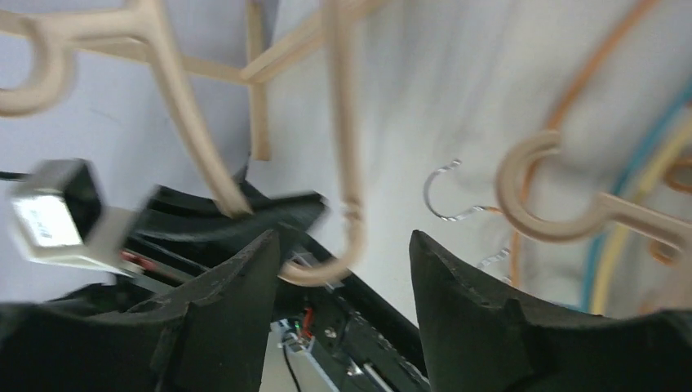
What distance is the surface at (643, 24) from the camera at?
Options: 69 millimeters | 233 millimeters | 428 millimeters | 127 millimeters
233 millimeters
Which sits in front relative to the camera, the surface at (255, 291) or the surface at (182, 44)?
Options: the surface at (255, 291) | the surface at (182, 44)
the surface at (255, 291)
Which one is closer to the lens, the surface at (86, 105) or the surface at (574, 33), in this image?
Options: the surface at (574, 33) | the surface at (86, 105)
the surface at (574, 33)
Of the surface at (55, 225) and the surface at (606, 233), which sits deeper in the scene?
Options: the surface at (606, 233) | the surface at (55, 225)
the surface at (606, 233)
